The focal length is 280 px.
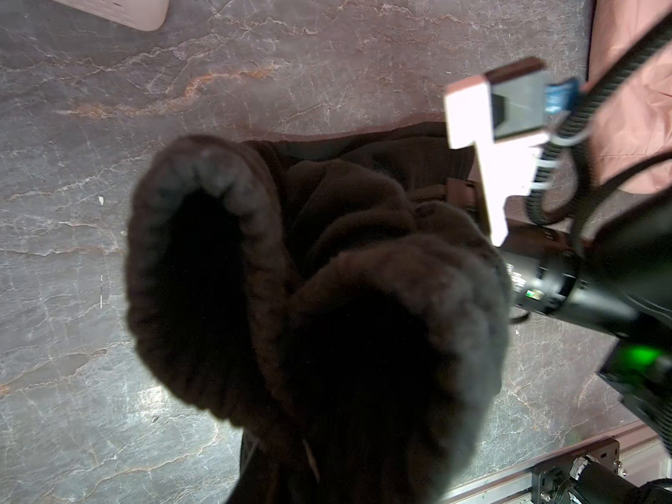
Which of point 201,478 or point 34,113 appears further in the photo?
point 201,478

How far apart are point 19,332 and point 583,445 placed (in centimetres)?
75.2

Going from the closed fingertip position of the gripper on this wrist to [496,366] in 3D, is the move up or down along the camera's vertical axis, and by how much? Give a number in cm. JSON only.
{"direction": "up", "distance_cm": 2.8}

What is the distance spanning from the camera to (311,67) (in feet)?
0.912

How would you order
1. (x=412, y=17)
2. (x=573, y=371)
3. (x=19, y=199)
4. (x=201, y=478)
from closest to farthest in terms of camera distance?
(x=19, y=199) → (x=201, y=478) → (x=412, y=17) → (x=573, y=371)

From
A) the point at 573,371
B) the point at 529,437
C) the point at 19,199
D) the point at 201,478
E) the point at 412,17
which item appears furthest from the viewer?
the point at 573,371

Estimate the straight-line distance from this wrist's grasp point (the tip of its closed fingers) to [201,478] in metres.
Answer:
0.255

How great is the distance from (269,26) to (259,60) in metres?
0.032

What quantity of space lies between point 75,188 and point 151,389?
16.9 cm

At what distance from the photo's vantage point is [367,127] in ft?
1.004

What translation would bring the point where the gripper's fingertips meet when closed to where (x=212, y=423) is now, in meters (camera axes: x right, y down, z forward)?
(-0.111, 0.101, 0.168)

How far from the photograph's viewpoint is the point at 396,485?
0.062 meters

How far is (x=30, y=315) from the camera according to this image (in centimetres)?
20.3

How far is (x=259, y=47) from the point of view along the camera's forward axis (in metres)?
0.257

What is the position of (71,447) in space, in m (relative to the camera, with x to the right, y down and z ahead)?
(-0.218, 0.150, 0.218)

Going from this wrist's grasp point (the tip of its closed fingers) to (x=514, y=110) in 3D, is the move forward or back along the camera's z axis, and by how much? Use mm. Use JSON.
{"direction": "forward", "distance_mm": 56}

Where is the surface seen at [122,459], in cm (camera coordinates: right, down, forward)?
(-18.6, 16.8, 23.4)

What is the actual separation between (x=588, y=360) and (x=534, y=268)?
1.427ft

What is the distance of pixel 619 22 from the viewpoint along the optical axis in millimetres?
404

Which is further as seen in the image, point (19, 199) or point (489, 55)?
point (489, 55)

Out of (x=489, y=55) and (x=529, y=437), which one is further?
(x=529, y=437)

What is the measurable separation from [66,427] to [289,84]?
0.338 meters

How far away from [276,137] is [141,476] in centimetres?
31.2

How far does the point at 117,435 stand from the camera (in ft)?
0.759

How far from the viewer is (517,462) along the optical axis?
17.23 inches

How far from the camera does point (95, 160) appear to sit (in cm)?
21.3

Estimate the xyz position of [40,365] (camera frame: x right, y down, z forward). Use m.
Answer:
(-0.232, 0.083, 0.207)
